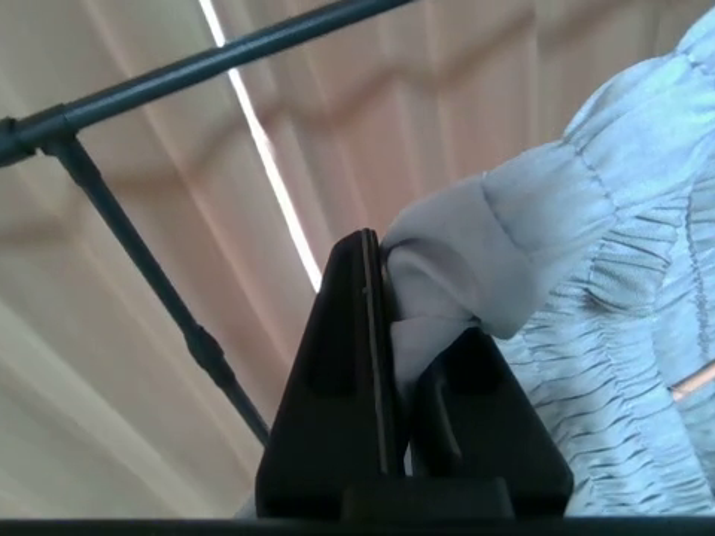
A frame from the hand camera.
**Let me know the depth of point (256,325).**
0.851 m

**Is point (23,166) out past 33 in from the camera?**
no

